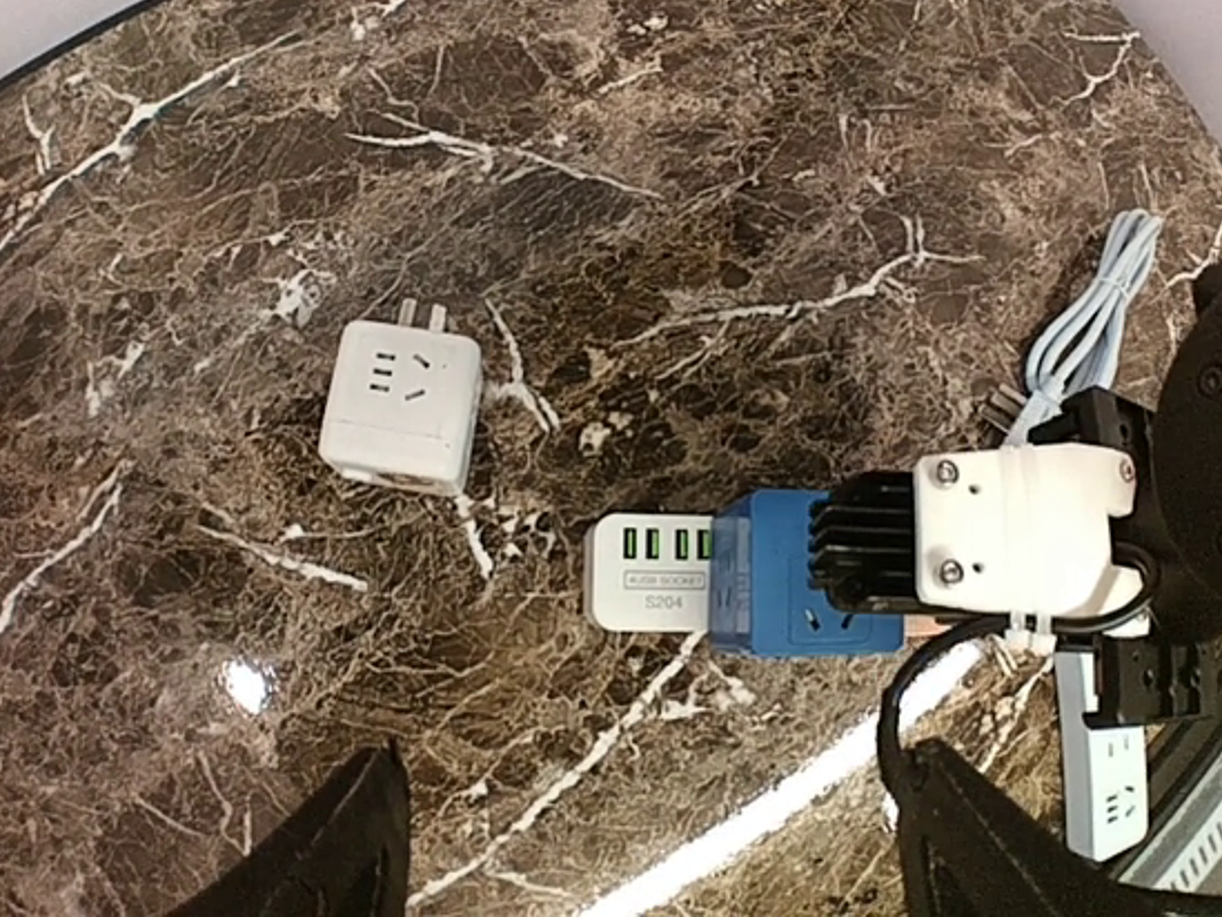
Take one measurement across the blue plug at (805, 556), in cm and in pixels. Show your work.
Real size ≈ 5.8 cm
Endpoints: (805, 490), (805, 655)
Size in the image = 655 − 490 = 165 px
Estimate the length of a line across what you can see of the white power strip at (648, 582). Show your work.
Real size ≈ 4.8 cm
Endpoints: (648, 515), (648, 630)
Size in the image = 630 − 515 = 115 px
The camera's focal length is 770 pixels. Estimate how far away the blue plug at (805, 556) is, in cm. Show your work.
Depth = focal length × real size / size in the image = 770 × 5.8 / 165 = 27.1 cm
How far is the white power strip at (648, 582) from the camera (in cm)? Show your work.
Depth = focal length × real size / size in the image = 770 × 4.8 / 115 = 32.1 cm
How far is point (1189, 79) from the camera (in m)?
0.545
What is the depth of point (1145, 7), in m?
0.551
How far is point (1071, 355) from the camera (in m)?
0.387
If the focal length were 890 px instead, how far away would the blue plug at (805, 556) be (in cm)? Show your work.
Depth = focal length × real size / size in the image = 890 × 5.8 / 165 = 31.3 cm
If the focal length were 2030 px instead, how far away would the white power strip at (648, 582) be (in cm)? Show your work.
Depth = focal length × real size / size in the image = 2030 × 4.8 / 115 = 84.7 cm
